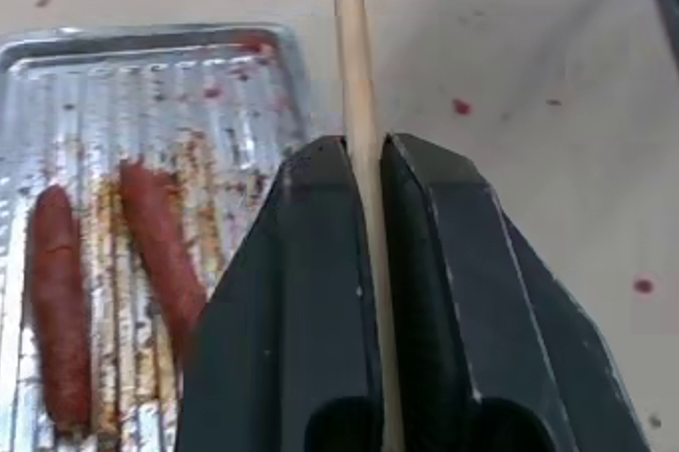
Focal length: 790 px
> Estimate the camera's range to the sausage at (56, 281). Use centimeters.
about 25.7 cm
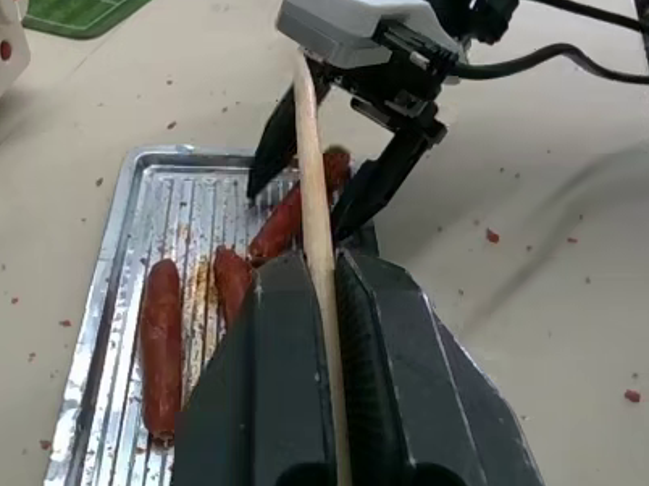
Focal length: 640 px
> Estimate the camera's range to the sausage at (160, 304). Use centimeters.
about 28.6 cm
